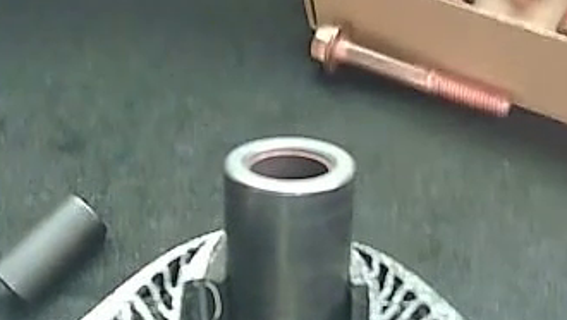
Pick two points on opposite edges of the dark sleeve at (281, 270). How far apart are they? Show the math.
True size: about 1.8 cm
Endpoints: (225, 270), (349, 270)
Size in the image = 349 - 225 = 124 px
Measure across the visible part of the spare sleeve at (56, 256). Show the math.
True size: about 2.0 cm
Endpoints: (32, 231), (71, 272)
Size in the image = sqrt((71 - 32)^2 + (272 - 231)^2) = 57 px
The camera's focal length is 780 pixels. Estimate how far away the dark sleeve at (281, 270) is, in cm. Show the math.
Depth = focal length * true size / size in the image = 780 * 1.8 / 124 = 11.3 cm
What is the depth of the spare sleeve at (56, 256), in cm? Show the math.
Depth = focal length * true size / size in the image = 780 * 2.0 / 57 = 27.4 cm
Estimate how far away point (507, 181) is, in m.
0.271
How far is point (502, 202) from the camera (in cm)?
26.6
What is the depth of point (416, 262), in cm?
25.8
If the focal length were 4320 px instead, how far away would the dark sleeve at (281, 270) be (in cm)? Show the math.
Depth = focal length * true size / size in the image = 4320 * 1.8 / 124 = 62.7 cm
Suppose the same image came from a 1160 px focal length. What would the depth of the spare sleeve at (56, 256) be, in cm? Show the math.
Depth = focal length * true size / size in the image = 1160 * 2.0 / 57 = 40.7 cm
